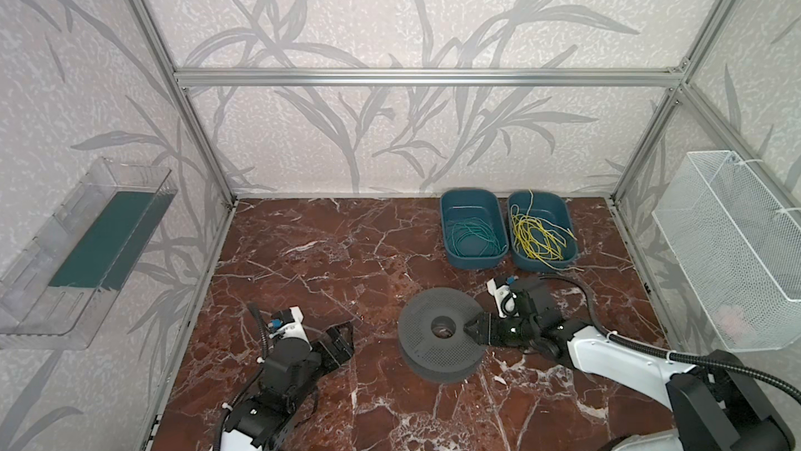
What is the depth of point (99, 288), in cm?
59.7
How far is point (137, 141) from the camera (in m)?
0.871
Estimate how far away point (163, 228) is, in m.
0.967
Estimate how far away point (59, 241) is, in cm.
67.1
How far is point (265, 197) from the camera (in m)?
1.248
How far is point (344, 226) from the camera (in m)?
1.173
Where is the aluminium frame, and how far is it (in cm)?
(216, 165), 115.7 cm
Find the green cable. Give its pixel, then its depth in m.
(469, 242), 1.139 m
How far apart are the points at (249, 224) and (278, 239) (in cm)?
10.4
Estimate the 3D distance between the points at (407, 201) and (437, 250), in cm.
20.1
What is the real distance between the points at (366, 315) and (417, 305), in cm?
14.0
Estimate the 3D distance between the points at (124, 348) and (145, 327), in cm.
6.8
